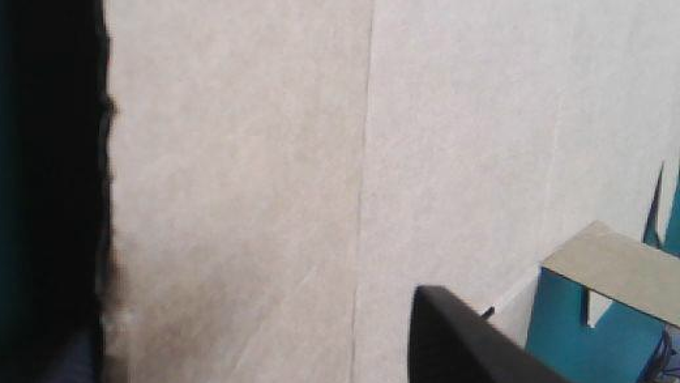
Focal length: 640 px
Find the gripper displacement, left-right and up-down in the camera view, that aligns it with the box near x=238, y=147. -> 5 mm left and 31 mm up.
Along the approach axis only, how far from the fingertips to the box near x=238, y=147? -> 17 mm.
